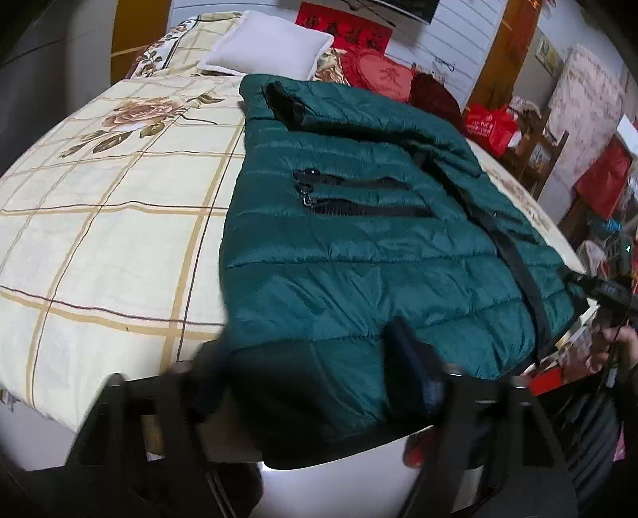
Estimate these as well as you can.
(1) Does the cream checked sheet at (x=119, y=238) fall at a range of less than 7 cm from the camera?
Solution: no
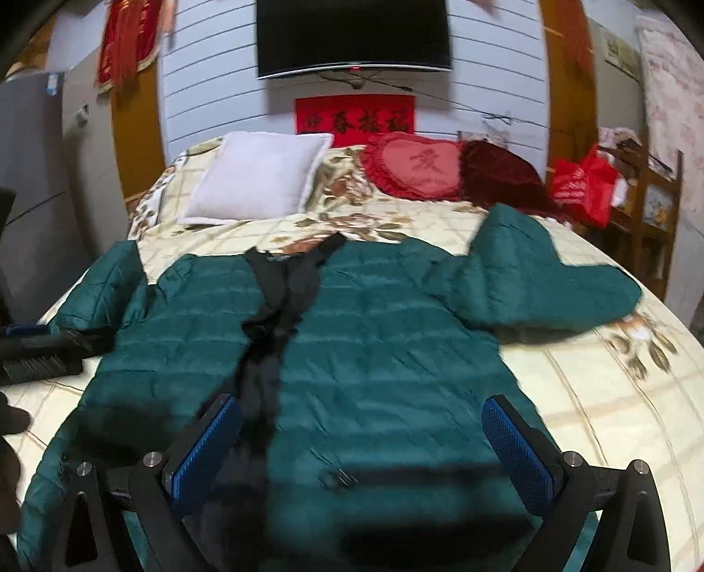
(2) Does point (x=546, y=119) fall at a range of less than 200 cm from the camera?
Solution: yes
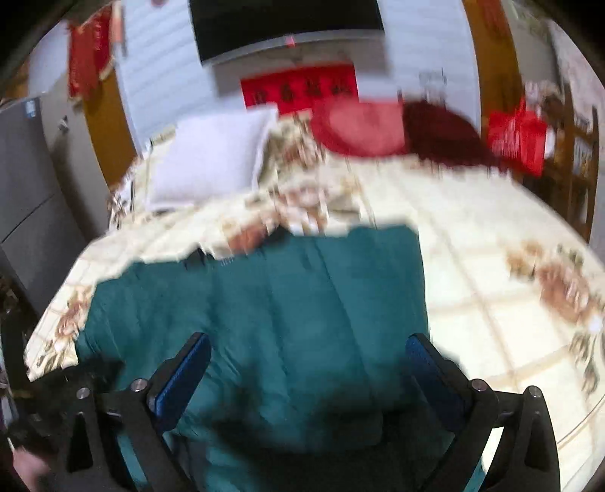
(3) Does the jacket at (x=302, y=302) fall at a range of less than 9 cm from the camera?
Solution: no
